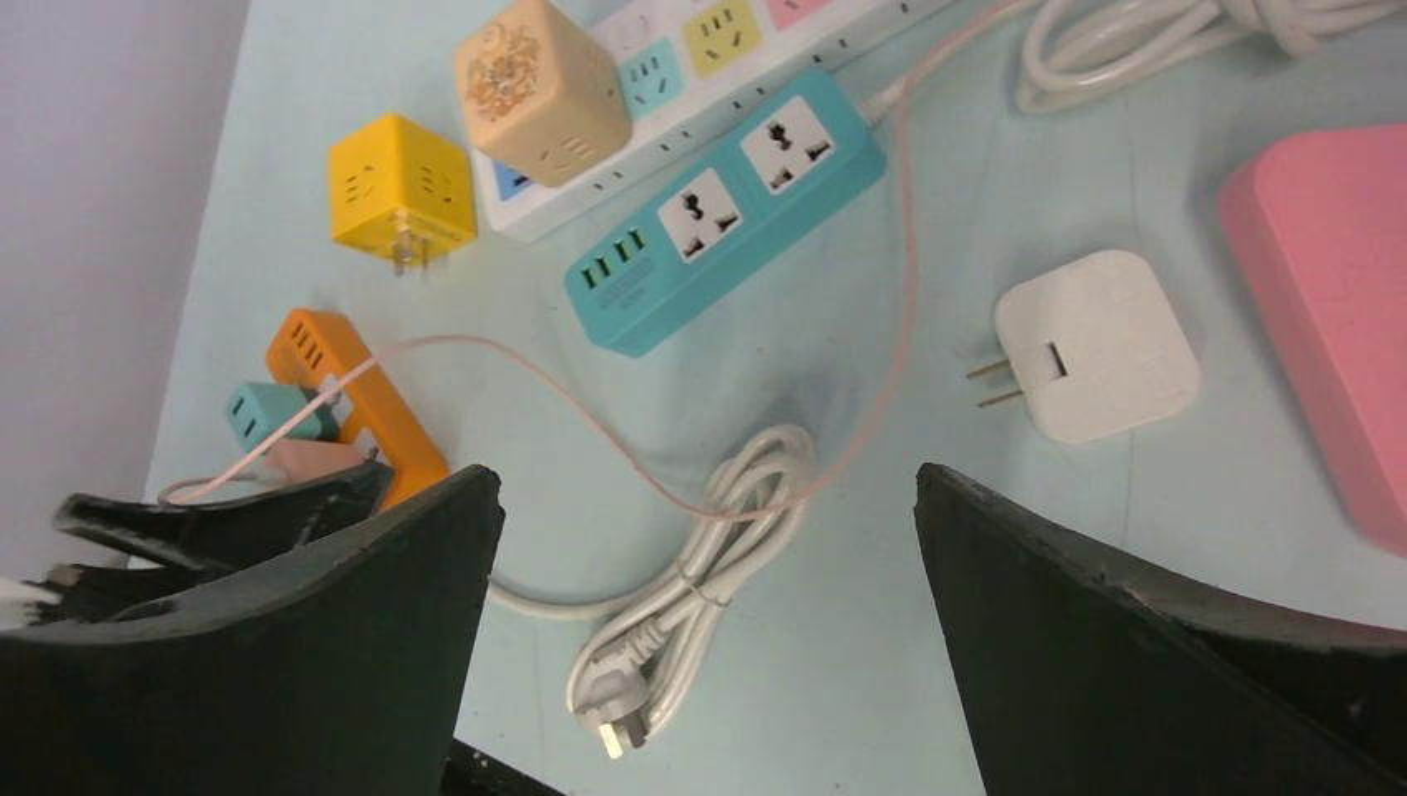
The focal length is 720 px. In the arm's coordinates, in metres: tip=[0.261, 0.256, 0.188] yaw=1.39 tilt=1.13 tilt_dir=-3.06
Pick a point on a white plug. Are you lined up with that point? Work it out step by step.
White plug: pixel (1100, 364)
Spot straight below the gripper: (911, 505)
Error right in the picture ~ 0.074 m
Error up in the picture ~ 0.049 m
Picture right, in the arm's axes = (cos(yaw), sin(yaw)) = (cos(1.39), sin(1.39)) = (0.180, 0.984)
Picture up, in the arm's axes = (-sin(yaw), cos(yaw)) = (-0.984, 0.180)
Move = error right * picture right + error up * picture up = 0.074 * (0.180, 0.984) + 0.049 * (-0.984, 0.180) = (-0.035, 0.082) m
New position = tip + move = (0.261, 0.256) + (-0.035, 0.082) = (0.226, 0.338) m
Distance to move = sqrt((-0.035)**2 + 0.082**2) = 0.089 m
Lined up (within 0.02 m)? 0.089 >= 0.02, so no
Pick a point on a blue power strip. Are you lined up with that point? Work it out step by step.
Blue power strip: pixel (793, 165)
Spot straight below the gripper: (911, 505)
Error right in the picture ~ -0.033 m
Error up in the picture ~ 0.144 m
Picture right, in the arm's axes = (cos(yaw), sin(yaw)) = (cos(1.39), sin(1.39)) = (0.180, 0.984)
Picture up, in the arm's axes = (-sin(yaw), cos(yaw)) = (-0.984, 0.180)
Move = error right * picture right + error up * picture up = -0.033 * (0.180, 0.984) + 0.144 * (-0.984, 0.180) = (-0.148, -0.007) m
New position = tip + move = (0.261, 0.256) + (-0.148, -0.007) = (0.113, 0.249) m
Distance to move = sqrt((-0.148)**2 + (-0.007)**2) = 0.148 m
Lined up (within 0.02 m)? 0.148 >= 0.02, so no
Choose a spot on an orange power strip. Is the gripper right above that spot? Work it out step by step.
Orange power strip: pixel (314, 349)
Spot straight below the gripper: (911, 505)
Error right in the picture ~ -0.349 m
Error up in the picture ~ 0.101 m
Picture right, in the arm's axes = (cos(yaw), sin(yaw)) = (cos(1.39), sin(1.39)) = (0.180, 0.984)
Picture up, in the arm's axes = (-sin(yaw), cos(yaw)) = (-0.984, 0.180)
Move = error right * picture right + error up * picture up = -0.349 * (0.180, 0.984) + 0.101 * (-0.984, 0.180) = (-0.162, -0.325) m
New position = tip + move = (0.261, 0.256) + (-0.162, -0.325) = (0.099, -0.069) m
Distance to move = sqrt((-0.162)**2 + (-0.325)**2) = 0.363 m
Lined up (within 0.02 m)? 0.363 >= 0.02, so no
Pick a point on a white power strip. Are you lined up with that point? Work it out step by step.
White power strip: pixel (705, 53)
Spot straight below the gripper: (911, 505)
Error right in the picture ~ -0.074 m
Error up in the picture ~ 0.211 m
Picture right, in the arm's axes = (cos(yaw), sin(yaw)) = (cos(1.39), sin(1.39)) = (0.180, 0.984)
Picture up, in the arm's axes = (-sin(yaw), cos(yaw)) = (-0.984, 0.180)
Move = error right * picture right + error up * picture up = -0.074 * (0.180, 0.984) + 0.211 * (-0.984, 0.180) = (-0.221, -0.035) m
New position = tip + move = (0.261, 0.256) + (-0.221, -0.035) = (0.040, 0.221) m
Distance to move = sqrt((-0.221)**2 + (-0.035)**2) = 0.224 m
Lined up (within 0.02 m)? 0.224 >= 0.02, so no
